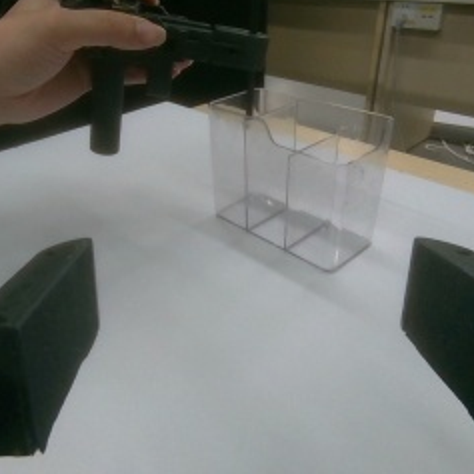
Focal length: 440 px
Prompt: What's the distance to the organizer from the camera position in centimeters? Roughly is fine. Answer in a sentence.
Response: It's about 30 cm away.

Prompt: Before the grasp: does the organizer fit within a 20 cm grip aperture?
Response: Yep.

